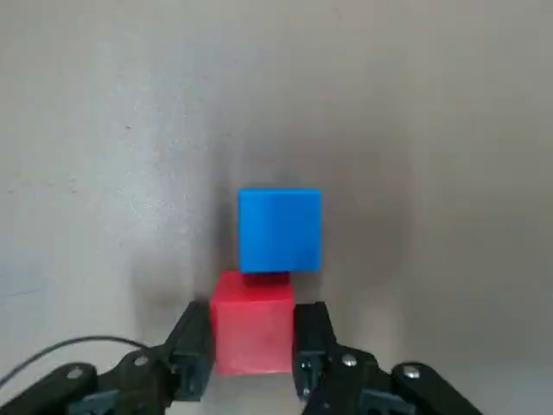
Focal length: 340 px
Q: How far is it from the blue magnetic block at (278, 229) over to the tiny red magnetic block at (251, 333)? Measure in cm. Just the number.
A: 4.3
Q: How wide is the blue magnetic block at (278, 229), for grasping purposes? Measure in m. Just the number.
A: 0.035
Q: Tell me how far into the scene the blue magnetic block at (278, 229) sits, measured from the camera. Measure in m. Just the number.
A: 0.139
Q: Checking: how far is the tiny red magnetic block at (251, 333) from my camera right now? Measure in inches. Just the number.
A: 5.2
